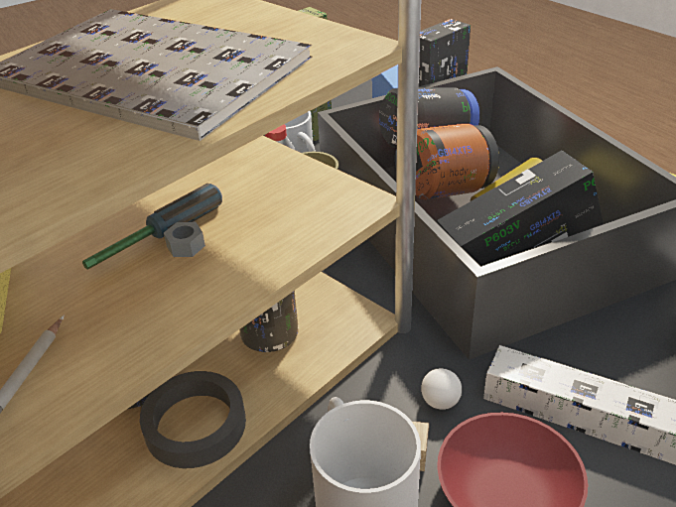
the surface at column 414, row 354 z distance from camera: 79.8 cm.
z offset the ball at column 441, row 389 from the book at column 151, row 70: 14.1 cm.
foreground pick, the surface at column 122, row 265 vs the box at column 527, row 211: The surface at column 122, row 265.
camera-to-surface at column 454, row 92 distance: 96.9 cm.
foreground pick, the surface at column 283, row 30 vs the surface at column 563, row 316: The surface at column 283, row 30.
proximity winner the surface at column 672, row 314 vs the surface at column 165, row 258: The surface at column 165, row 258.
